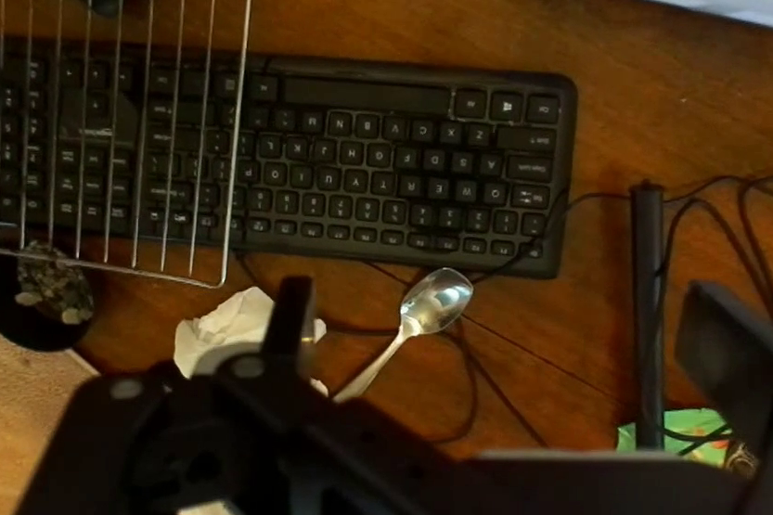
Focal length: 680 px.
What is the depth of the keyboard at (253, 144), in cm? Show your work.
Physical span ≈ 13.7 cm
Opposite edges: (244, 250), (262, 55)
Span in pixels = √((262 − 244)² + (250 − 55)²) = 196 px
Depth = focal length × physical span / span in pixels = 680 × 13.7 / 196 = 47.5 cm
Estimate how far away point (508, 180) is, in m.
0.453
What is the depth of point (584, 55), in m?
0.450
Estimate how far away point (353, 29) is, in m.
0.461
